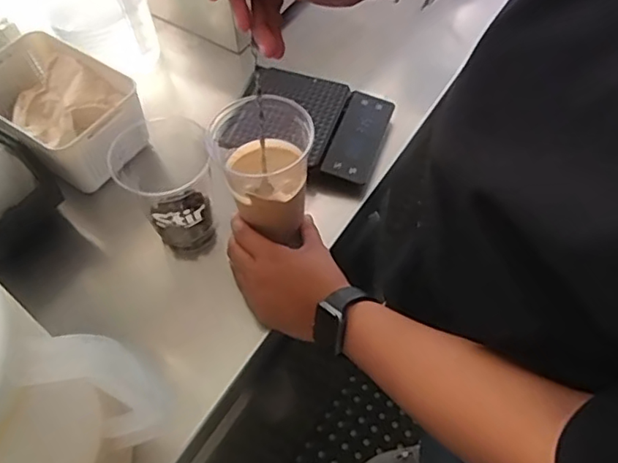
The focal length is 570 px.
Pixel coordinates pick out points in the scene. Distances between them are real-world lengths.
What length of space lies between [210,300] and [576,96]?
0.97 meters

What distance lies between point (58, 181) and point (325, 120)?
0.983ft

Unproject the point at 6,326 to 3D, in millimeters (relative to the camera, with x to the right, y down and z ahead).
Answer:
(-159, 50, 302)

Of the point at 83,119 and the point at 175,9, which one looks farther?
the point at 175,9

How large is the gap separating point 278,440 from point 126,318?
487mm

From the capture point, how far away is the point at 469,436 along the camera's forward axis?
1.160 feet

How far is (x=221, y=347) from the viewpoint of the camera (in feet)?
3.83

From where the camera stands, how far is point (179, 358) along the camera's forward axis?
1128mm

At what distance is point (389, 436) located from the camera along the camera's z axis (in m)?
1.31

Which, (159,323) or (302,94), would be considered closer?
(302,94)

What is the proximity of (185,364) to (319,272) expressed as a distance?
0.69m

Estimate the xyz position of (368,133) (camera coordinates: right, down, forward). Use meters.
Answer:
(0.070, -0.115, 0.661)

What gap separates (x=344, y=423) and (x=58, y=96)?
0.99 m

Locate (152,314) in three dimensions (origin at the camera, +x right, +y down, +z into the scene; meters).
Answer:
(-0.299, 0.159, 1.095)

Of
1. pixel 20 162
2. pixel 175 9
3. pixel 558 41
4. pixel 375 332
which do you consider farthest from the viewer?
pixel 175 9

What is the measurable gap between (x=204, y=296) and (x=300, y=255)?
643mm

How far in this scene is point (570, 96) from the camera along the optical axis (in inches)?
10.84

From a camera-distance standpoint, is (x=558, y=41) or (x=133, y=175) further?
(x=133, y=175)

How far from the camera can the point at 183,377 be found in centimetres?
112.7

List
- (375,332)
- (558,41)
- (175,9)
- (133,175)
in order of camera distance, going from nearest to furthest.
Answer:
(558,41), (375,332), (133,175), (175,9)

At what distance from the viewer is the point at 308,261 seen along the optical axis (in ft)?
1.78

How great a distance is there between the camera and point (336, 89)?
68.5cm

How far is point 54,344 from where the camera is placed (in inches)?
12.17
